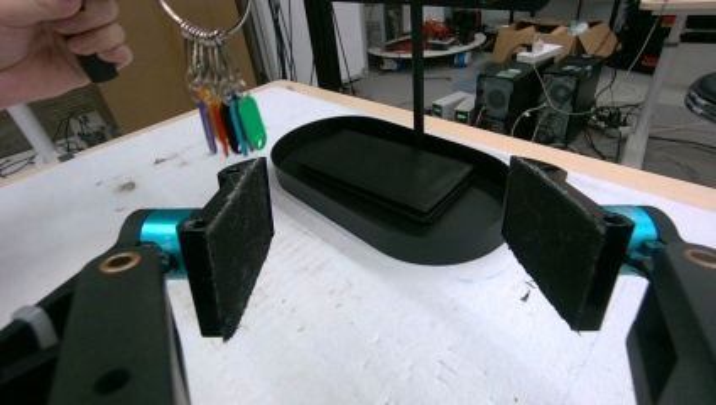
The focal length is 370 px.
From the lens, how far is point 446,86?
2475mm

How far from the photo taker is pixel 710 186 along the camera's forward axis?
129.7cm

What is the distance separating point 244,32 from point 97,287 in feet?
6.82

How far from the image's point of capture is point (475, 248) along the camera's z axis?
288 mm

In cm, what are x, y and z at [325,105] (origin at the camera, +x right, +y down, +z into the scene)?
(-5.5, -16.8, 62.9)

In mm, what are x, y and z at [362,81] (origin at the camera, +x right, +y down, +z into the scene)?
(37, -904, 2728)

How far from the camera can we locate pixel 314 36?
4.752 feet

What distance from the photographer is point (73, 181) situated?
1.638 feet

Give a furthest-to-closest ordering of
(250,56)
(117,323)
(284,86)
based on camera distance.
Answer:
(250,56) → (284,86) → (117,323)

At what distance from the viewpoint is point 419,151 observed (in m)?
0.41

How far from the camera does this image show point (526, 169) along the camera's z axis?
0.325 ft

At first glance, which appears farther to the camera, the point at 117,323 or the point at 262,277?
the point at 262,277

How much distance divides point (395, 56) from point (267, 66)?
47.29 inches

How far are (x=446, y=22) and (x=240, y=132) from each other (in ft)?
10.02

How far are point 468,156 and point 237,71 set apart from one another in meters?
0.24

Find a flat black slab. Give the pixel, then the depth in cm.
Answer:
[384, 174], 38.3 cm

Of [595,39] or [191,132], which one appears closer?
[191,132]

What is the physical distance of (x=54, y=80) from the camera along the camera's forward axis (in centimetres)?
30.6
